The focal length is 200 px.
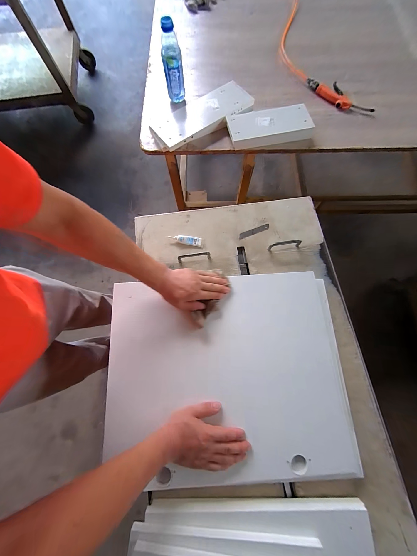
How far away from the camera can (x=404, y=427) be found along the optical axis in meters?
1.288

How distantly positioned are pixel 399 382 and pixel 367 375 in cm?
133.6

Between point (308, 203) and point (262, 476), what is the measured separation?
2.398 ft

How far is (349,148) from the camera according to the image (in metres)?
0.744

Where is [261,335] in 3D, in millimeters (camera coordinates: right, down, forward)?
(140, 150, 520)

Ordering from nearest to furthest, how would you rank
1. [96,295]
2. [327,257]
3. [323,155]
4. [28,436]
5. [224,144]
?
[327,257]
[224,144]
[96,295]
[28,436]
[323,155]

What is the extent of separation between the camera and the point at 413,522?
43.1 centimetres

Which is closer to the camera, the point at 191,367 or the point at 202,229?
the point at 191,367

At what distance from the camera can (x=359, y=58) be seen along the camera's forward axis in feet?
3.032

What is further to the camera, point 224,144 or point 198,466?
point 224,144

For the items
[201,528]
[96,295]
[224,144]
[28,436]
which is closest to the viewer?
[201,528]

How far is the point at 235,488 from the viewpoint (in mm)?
452

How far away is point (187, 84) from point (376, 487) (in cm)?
147.9

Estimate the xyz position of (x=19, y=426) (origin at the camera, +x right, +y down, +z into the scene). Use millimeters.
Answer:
(-1115, 880, 1168)

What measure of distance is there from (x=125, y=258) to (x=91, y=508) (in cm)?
36.9

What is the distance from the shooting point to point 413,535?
1.384ft

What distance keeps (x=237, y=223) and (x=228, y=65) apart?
0.815m

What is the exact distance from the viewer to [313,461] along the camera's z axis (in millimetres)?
427

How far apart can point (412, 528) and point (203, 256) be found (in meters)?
0.772

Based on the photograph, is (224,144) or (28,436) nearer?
(224,144)

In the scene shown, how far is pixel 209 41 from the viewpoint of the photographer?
0.942m

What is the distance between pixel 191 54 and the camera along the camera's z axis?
92.2 centimetres

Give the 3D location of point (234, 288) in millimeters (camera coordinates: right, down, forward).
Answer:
(71, 28, 540)
